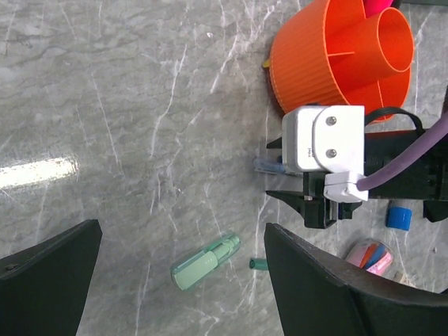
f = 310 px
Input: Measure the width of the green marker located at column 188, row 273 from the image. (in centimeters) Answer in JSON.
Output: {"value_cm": 2.3}
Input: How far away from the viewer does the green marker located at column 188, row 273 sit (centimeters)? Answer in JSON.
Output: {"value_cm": 31.4}
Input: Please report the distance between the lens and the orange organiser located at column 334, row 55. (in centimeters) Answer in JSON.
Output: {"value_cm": 29.5}
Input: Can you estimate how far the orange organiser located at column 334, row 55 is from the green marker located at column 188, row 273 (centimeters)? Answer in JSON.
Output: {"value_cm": 25.5}
